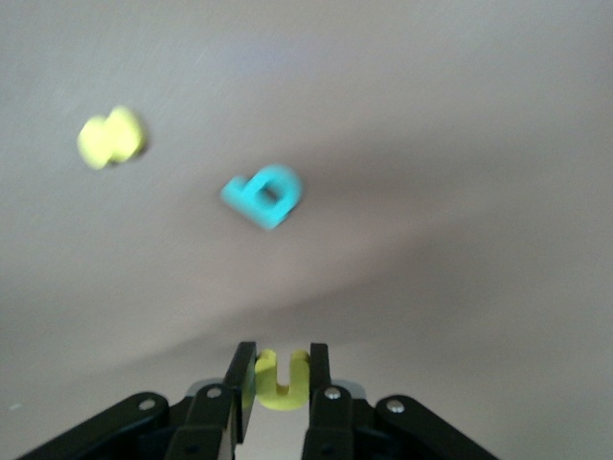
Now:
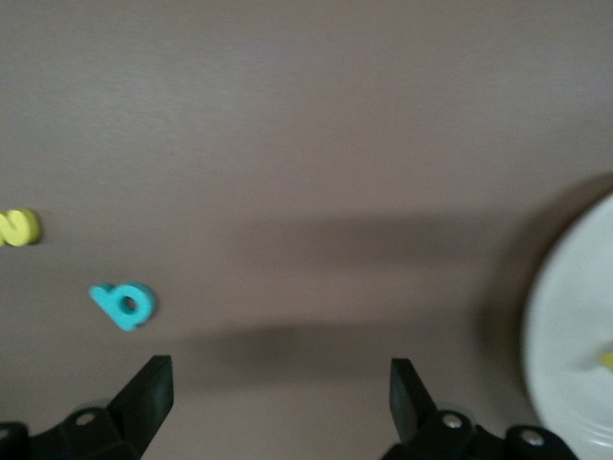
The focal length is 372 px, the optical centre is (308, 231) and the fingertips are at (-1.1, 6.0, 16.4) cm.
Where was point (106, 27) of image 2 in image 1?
out of view
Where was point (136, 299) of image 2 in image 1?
[280, 180]
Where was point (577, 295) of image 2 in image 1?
out of view
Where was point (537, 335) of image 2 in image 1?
out of view
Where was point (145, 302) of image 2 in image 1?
[291, 181]
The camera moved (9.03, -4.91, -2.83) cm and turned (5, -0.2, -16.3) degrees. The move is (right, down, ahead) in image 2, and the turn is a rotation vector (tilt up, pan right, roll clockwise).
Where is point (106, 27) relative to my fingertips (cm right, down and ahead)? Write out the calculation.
In image 1: out of view, so can't triangulate
Depth by eye: about 19.4 cm
Right of the camera: about -10.7 cm
Down from the camera: about -10.8 cm
From the fingertips = (right, down, depth) - fingertips = (-10.7, -10.8, 19.4) - (-1.1, 6.0, 16.4) = (-9.6, -16.8, 3.0) cm
Between the fingers? no
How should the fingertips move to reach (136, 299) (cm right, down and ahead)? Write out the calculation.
In image 1: (280, 180)
Lens distortion: small
Corrected for the turn = (280, 180) rotated by (-5, 0.2, 16.3) degrees = (292, 207)
Disparity in x = 292 - 136 = 156 px
Pixels from centre = 292 - 308 = -16 px
Depth = (focal length * move right - pixels from centre * move ahead) / disparity = (372 * 9.03 - (-16) * (-2.83)) / 156 = (3359.16 - 45.28) / 156 = 3313.88 / 156 = 21.2 cm
Right of the camera = (x - centre x) * depth / focal length = (136 - 308) * 21.2 / 372 = -9.8 cm
Down from the camera = (y - centre y) * depth / focal length = (299 - 231) * 21.2 / 372 = 3.9 cm
From the fingertips = (right, down, depth) - fingertips = (-9.8, 3.9, 21.2) - (-1.1, 6.0, 16.4) = (-8.7, -2.1, 4.8) cm
Between the fingers? no
